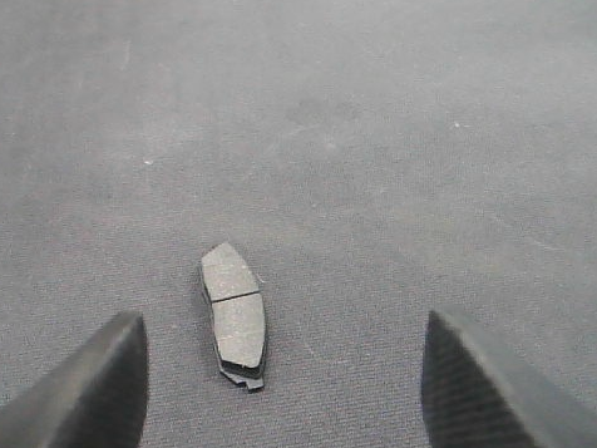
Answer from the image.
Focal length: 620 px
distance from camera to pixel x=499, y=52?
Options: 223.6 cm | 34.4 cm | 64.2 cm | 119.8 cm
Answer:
64.2 cm
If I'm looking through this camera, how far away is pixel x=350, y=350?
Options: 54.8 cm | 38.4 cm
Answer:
38.4 cm
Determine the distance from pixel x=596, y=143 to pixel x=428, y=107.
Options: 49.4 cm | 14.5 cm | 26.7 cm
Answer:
14.5 cm
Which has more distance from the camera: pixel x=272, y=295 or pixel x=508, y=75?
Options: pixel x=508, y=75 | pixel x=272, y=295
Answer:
pixel x=508, y=75
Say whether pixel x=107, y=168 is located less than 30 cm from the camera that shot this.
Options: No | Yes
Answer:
No
